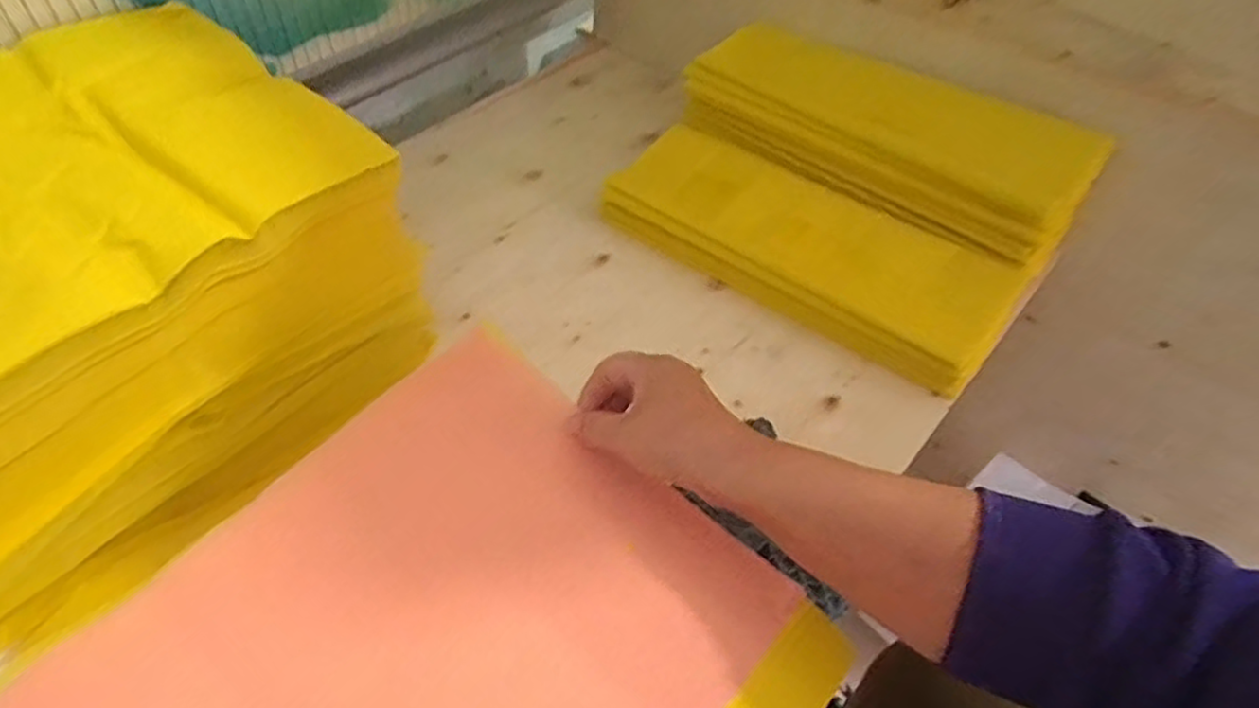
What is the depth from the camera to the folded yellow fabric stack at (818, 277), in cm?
65.8
